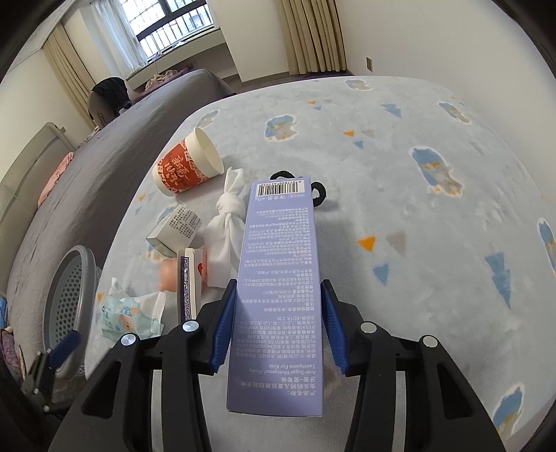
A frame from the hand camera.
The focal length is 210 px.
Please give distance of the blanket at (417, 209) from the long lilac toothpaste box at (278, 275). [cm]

15.8 centimetres

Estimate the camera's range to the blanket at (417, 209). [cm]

17.6 centimetres

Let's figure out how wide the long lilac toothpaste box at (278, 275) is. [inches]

1.7 inches

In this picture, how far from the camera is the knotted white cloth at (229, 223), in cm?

19.6 centimetres

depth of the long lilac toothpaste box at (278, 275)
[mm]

109 millimetres

